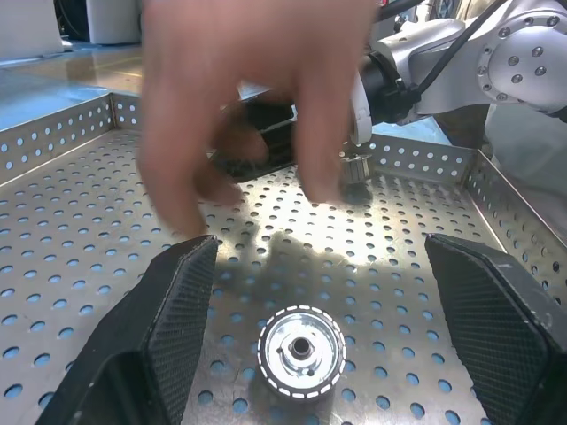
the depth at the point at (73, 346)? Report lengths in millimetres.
Approximately 154 millimetres.

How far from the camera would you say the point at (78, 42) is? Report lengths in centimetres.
83.7 centimetres or so.

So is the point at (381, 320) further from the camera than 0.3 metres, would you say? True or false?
false

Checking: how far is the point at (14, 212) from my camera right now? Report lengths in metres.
Depth: 0.234 metres.

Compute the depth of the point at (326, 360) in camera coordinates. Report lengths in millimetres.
Close to 154 millimetres.

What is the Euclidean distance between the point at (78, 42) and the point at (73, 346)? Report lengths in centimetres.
Roughly 93.3 centimetres.

